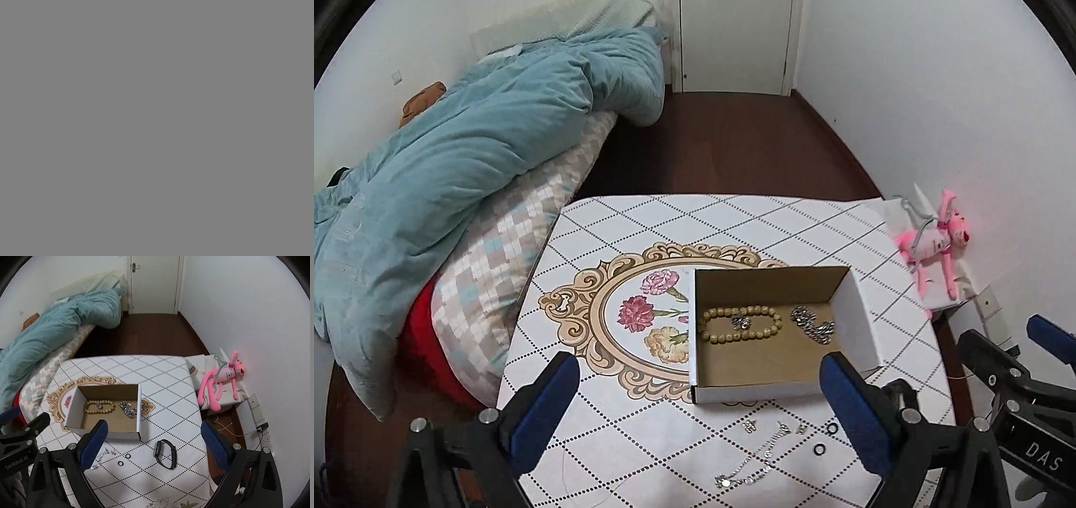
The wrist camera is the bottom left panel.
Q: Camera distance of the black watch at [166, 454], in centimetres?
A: 25 centimetres.
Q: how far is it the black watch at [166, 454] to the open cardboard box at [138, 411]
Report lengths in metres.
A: 0.13 metres.
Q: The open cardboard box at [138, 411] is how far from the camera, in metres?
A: 0.24 metres.
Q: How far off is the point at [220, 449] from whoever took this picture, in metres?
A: 0.07 metres.
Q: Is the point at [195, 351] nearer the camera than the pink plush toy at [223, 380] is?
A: Nope.
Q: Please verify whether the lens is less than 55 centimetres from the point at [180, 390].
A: Yep.
